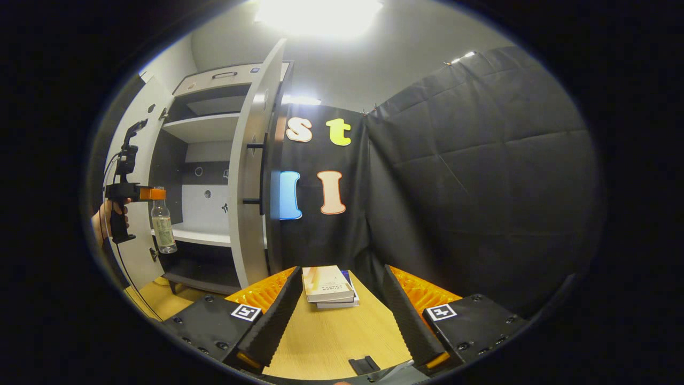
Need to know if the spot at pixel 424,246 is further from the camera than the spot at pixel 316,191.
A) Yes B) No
B
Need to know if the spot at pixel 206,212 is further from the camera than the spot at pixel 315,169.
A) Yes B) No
B
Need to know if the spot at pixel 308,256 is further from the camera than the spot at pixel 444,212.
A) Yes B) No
A
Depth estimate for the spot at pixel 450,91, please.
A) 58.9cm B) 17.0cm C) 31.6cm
A
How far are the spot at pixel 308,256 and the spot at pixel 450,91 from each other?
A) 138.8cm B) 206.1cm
A
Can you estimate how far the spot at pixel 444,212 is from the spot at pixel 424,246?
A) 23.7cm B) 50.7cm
A
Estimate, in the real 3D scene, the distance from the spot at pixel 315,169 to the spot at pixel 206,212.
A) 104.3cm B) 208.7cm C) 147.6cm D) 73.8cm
D
